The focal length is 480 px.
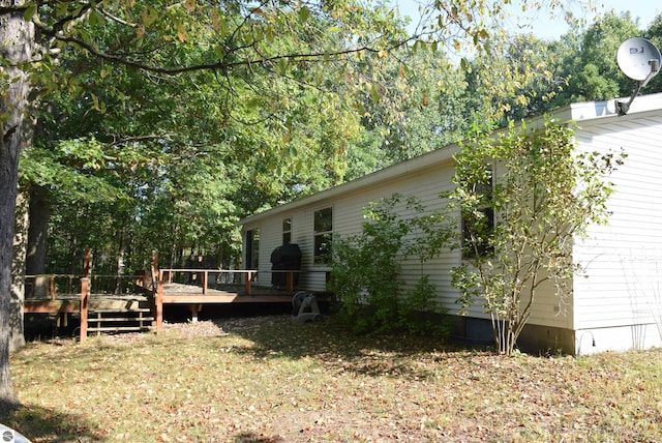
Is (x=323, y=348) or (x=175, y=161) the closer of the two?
(x=323, y=348)

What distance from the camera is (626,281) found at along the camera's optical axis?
7.16 meters

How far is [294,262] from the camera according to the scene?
14047mm

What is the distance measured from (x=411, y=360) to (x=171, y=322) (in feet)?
24.0

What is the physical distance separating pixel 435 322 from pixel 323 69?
566cm

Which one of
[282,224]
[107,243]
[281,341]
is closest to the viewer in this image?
[281,341]

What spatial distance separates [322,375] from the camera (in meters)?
6.34

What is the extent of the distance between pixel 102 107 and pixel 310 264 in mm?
9258

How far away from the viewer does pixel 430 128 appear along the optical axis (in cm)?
2625

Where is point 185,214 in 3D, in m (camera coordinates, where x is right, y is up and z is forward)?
(-6.47, 0.30, 21.31)

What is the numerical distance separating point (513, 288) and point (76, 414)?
5.48 m

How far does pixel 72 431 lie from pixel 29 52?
422cm

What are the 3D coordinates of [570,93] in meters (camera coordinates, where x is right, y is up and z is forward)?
(12.28, 6.55, 24.55)

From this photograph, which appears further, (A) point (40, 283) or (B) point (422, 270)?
(A) point (40, 283)

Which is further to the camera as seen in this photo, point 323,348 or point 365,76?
point 323,348

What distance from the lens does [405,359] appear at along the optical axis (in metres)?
6.96

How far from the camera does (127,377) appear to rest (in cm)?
652

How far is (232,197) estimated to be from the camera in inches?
891

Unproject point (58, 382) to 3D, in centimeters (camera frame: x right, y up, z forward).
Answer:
(-358, -211, 628)

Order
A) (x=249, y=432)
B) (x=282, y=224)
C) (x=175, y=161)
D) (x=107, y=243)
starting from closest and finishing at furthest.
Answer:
(x=249, y=432) → (x=175, y=161) → (x=282, y=224) → (x=107, y=243)

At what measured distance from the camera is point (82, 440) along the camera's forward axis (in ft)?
13.9

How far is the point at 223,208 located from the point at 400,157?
11372 mm

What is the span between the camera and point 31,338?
10016 millimetres
